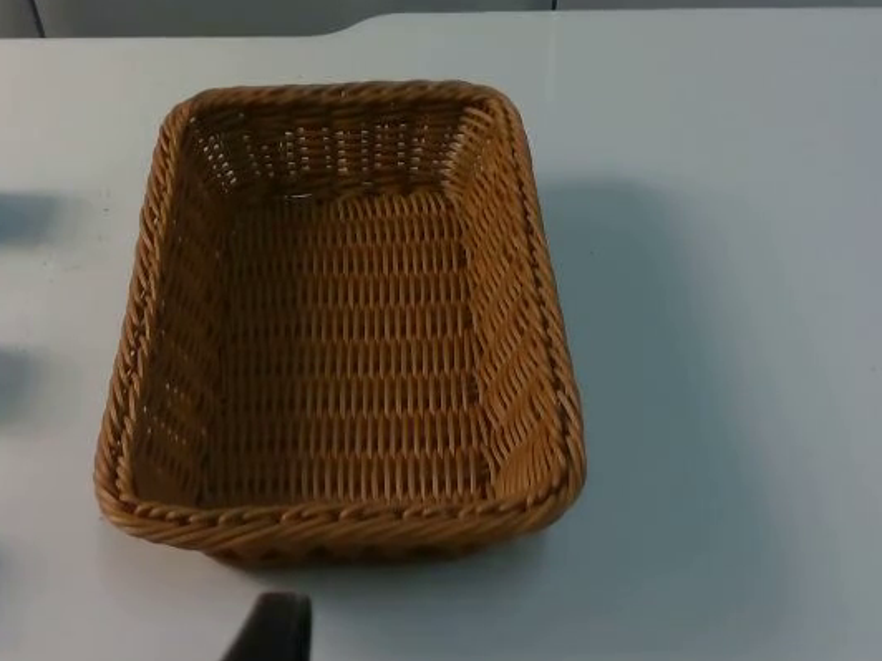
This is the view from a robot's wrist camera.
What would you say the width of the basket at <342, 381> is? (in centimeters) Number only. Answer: 19.7
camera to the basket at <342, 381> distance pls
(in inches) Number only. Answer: 20.1
